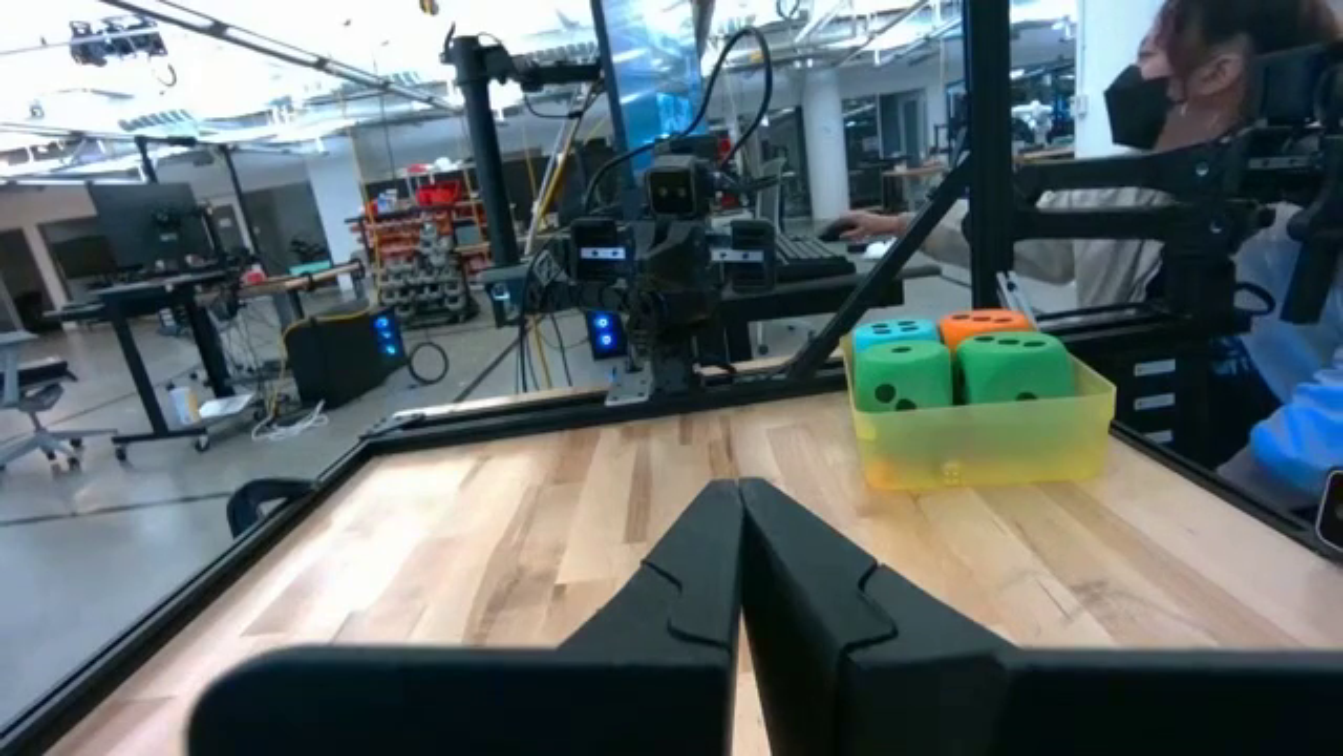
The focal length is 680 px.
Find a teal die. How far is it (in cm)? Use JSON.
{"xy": [903, 368], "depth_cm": 56.8}
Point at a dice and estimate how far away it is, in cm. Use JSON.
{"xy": [981, 322], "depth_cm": 64.1}
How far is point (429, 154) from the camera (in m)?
5.24
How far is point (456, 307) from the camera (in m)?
5.43
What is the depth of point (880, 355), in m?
0.59
